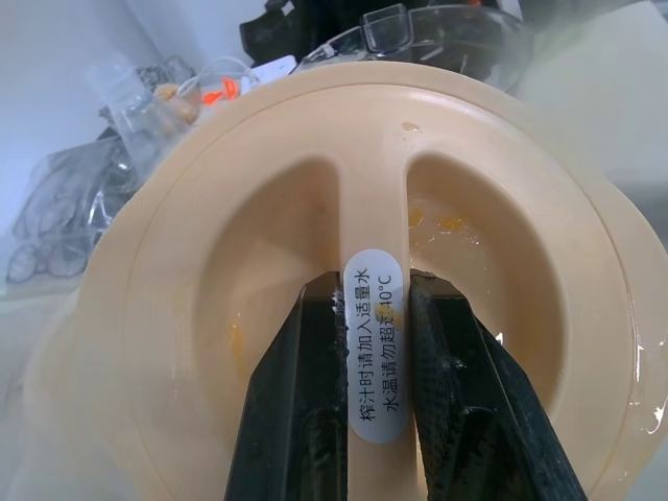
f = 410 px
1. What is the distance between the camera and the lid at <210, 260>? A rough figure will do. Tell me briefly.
4in or so.
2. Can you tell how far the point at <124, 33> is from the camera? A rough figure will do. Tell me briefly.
34in.
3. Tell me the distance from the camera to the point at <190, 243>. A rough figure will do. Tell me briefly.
Estimated at 4in.
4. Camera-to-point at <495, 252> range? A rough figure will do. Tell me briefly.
Roughly 4in.
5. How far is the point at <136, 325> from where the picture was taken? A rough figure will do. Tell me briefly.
Roughly 4in from the viewpoint.
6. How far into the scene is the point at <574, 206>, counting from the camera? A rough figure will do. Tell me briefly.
Around 4in.
